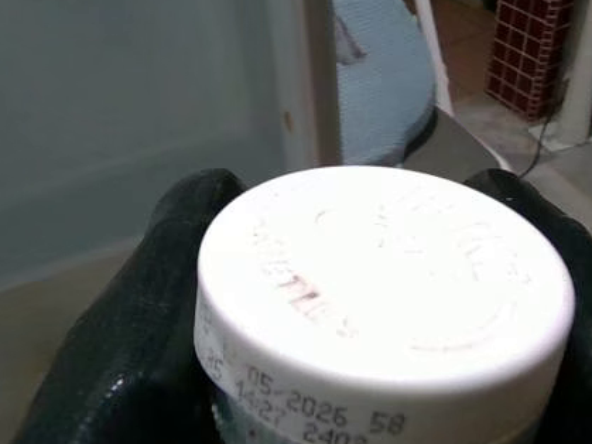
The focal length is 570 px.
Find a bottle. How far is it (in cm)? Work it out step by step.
Position in the image: (385, 317)
Edge pixels: (194, 337), (568, 337)
Apparent size = 568 − 194 = 374 px
Physical size ≈ 3.8 cm
Distance = focal length × physical size / apparent size = 570 × 3.8 / 374 = 5.8 cm
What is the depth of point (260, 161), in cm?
37.6
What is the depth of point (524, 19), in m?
1.30
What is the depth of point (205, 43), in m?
0.34
